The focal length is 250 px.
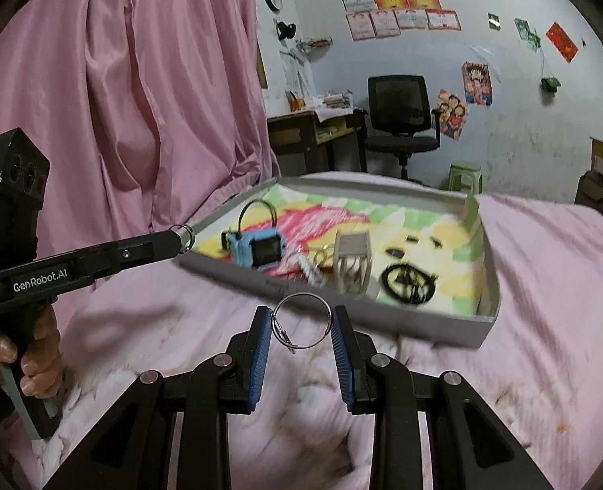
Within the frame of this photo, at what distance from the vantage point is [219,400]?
0.059m

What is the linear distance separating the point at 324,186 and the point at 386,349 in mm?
310

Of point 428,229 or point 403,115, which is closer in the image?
point 428,229

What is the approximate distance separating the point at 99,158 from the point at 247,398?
601mm

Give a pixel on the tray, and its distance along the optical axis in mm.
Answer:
(417, 321), 157 mm

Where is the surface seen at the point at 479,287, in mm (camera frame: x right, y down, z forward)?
(169, 39, 187)

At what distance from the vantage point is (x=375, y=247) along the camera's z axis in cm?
27.4

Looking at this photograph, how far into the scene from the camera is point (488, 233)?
0.900ft

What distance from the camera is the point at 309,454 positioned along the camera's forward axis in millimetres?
101

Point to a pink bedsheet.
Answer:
(537, 301)

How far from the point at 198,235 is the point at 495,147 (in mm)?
2201

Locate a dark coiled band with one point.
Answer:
(409, 283)

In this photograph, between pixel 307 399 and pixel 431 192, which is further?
pixel 431 192

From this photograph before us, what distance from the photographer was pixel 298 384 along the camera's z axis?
0.478ft

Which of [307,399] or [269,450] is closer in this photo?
[269,450]

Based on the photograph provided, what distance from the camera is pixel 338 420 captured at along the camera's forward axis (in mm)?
120

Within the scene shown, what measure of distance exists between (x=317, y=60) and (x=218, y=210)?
203.6 cm

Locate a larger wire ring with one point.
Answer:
[302,321]

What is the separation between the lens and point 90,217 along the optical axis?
402 millimetres

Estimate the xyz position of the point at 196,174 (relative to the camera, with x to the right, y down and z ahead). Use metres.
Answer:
(-0.362, -0.246, 0.779)

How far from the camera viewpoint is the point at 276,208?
1.296 ft
